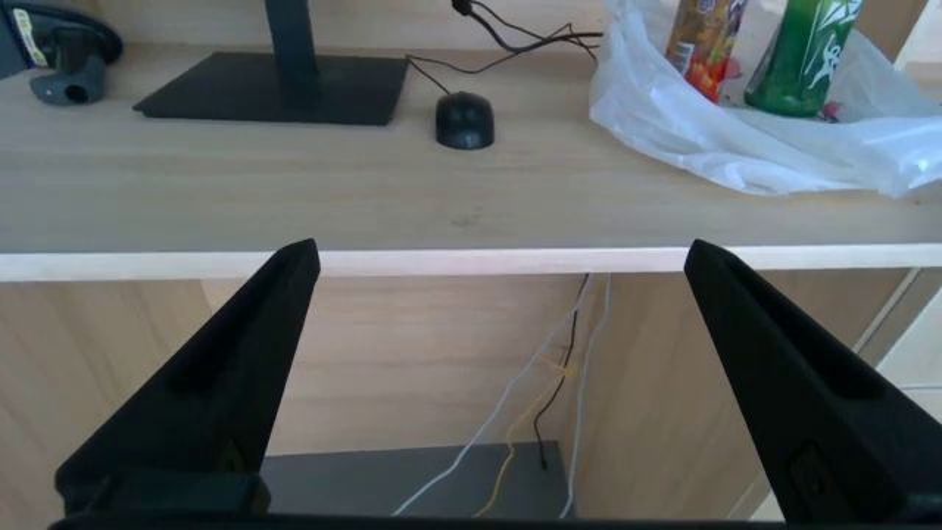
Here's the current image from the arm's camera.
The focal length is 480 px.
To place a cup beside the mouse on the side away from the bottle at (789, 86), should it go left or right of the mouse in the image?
Left
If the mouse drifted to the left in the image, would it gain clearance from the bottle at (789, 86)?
Yes
